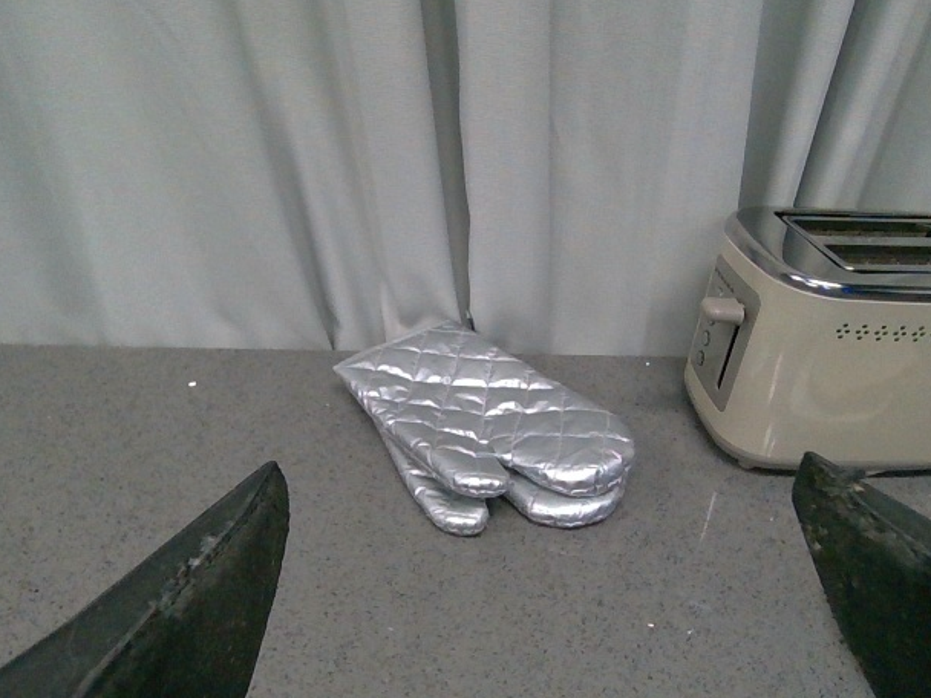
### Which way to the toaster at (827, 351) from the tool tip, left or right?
Right.

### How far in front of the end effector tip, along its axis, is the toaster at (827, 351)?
Approx. 0.312 metres.

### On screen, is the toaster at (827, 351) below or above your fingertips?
Above.

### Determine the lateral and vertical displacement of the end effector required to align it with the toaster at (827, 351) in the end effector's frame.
Right: 0.250 metres, down: 0.148 metres.

